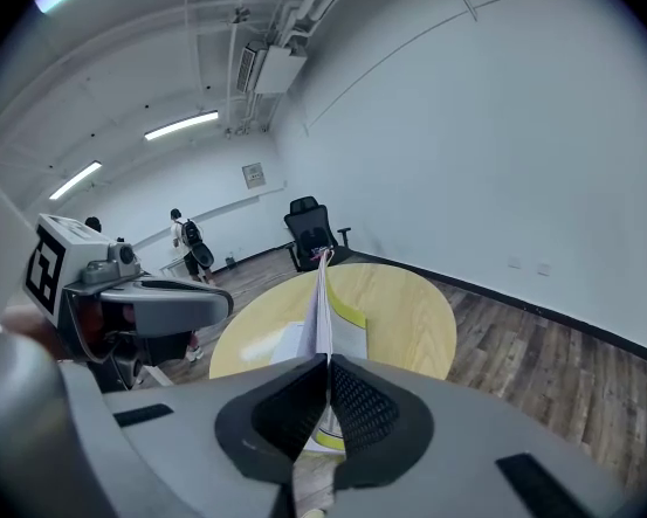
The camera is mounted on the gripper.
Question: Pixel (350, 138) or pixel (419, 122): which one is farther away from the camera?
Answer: pixel (350, 138)

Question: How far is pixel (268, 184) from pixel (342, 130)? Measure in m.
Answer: approx. 2.71 meters

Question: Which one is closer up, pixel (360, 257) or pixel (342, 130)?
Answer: pixel (342, 130)

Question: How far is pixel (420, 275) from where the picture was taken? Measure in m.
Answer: approx. 1.70 meters

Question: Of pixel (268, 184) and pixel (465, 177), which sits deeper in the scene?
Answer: pixel (268, 184)

